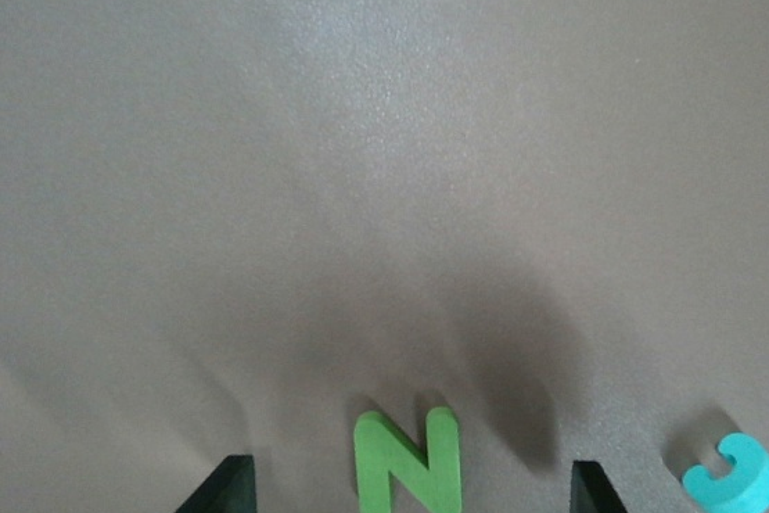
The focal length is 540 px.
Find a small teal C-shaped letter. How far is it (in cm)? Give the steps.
Position in the image: (733, 477)
Endpoints: (704, 510), (768, 453)
Apparent span = sqrt((768 - 704)**2 + (510 - 453)**2) = 86 px
Real span ~ 2.4 cm
Distance from the camera = focal length * real span / apparent span = 540 * 2.4 / 86 = 15.1 cm
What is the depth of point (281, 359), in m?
0.154
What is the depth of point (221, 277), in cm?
15.1
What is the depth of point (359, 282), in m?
0.153
